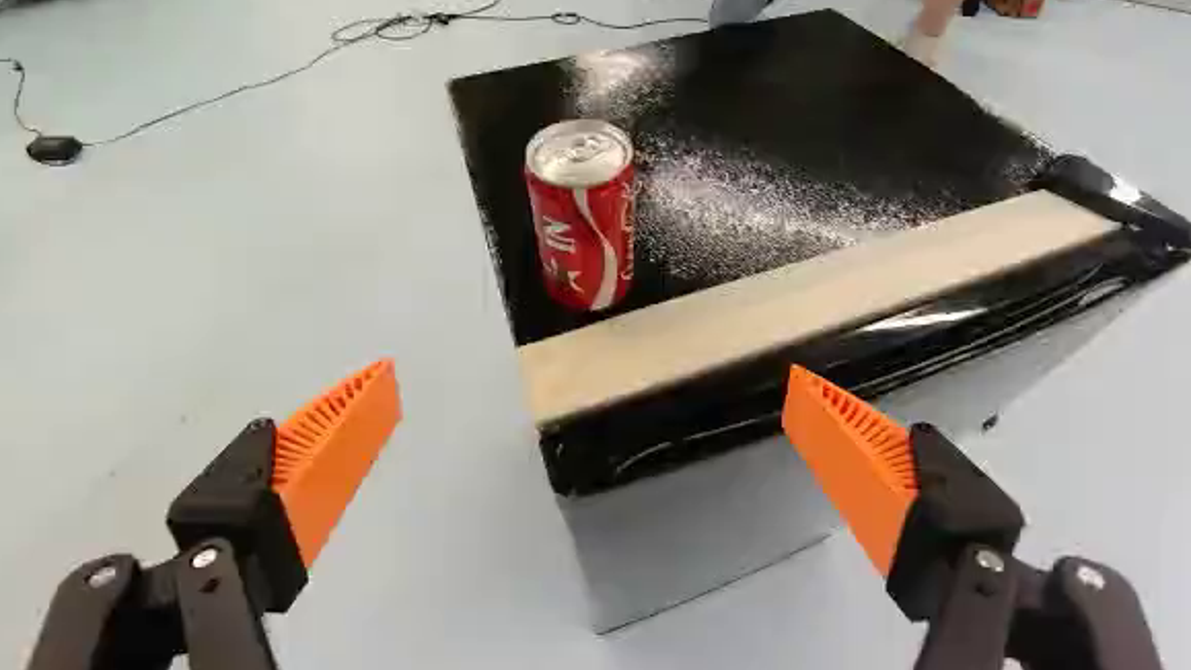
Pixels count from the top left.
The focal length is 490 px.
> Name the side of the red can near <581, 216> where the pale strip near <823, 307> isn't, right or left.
Left
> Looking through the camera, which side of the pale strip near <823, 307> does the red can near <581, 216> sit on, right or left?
Left
